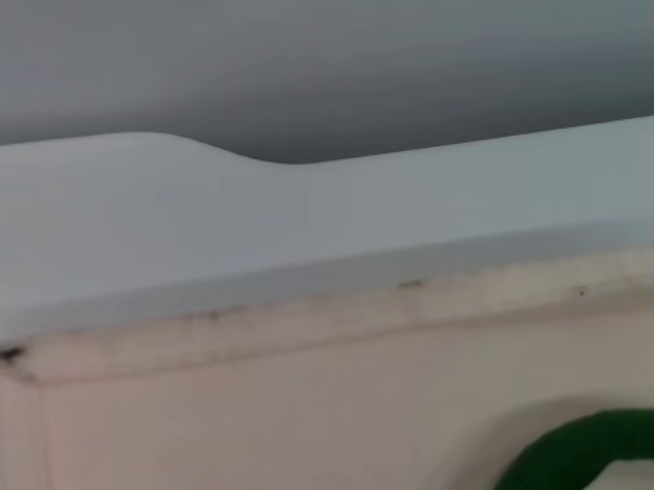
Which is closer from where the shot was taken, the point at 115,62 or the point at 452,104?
the point at 115,62

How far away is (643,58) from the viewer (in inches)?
14.45

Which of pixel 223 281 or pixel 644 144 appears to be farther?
pixel 644 144

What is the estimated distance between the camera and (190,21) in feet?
0.929

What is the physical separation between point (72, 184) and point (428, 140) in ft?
0.514

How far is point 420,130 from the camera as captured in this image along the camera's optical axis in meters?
0.369

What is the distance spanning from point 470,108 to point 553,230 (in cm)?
7.2

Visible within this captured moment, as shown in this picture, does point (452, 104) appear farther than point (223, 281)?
Yes

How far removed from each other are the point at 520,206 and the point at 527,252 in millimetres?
21

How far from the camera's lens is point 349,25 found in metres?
0.303

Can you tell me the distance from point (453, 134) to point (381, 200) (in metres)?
0.077

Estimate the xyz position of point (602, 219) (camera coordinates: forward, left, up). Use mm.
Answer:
(332, -108, 10)

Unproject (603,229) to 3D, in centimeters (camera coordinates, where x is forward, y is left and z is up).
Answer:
(32.9, -10.8, 0.6)

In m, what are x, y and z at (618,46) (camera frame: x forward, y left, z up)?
(0.354, -0.121, 0.083)

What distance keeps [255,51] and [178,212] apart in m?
0.063

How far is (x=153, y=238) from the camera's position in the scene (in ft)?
0.966

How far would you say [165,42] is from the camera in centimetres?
28.8

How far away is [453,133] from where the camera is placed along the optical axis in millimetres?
378

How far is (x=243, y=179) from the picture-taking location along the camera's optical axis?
1.032ft

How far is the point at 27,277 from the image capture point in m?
0.278

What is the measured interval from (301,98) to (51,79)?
0.303 ft
